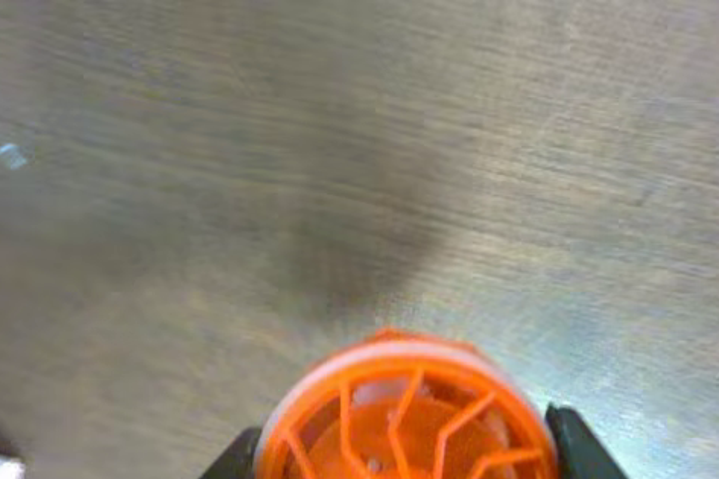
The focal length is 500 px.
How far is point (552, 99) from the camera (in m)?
0.13
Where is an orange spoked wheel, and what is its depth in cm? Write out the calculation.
Pixel: (403, 463)
Opposite edges: (262, 439), (549, 439)
Apparent size = 549 - 262 = 287 px
Real size ≈ 4.8 cm
Distance = focal length × real size / apparent size = 500 × 4.8 / 287 = 8.4 cm
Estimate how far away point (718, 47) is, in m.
0.13
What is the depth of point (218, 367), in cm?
14.5
